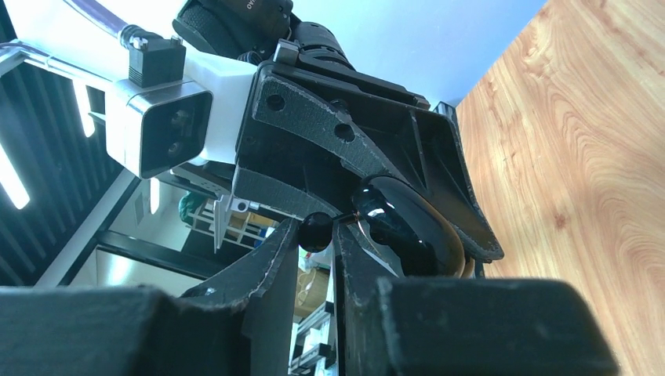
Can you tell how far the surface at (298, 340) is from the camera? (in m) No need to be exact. 1.08 meters
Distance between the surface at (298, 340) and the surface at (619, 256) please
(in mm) 969 millimeters
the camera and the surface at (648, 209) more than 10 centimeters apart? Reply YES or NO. YES
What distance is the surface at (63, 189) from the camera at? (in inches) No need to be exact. 128 inches
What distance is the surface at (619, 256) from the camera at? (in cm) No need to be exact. 28 centimeters
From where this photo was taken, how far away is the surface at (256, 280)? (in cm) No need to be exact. 8 centimeters
